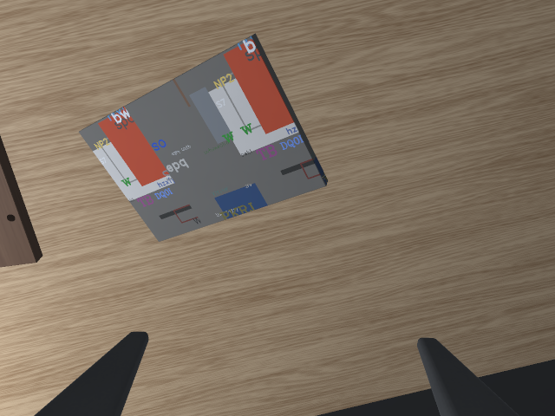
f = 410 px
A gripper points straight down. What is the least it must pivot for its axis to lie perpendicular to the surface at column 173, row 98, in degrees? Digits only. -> 23
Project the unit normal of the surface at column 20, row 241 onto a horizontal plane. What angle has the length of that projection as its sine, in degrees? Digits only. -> 0
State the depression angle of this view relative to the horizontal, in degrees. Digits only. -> 67
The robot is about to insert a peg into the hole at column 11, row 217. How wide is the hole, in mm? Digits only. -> 9
